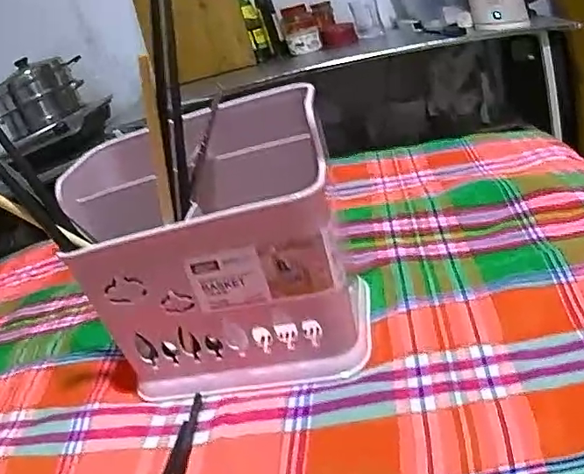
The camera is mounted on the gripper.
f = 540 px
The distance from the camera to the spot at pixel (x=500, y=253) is 13.5 in.
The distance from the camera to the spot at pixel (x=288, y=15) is 60.6 in.
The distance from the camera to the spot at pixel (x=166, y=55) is 8.8 in.
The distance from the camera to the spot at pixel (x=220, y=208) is 11.6 in.
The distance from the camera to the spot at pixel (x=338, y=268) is 10.5 in.
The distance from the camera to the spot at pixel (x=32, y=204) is 10.3 in.
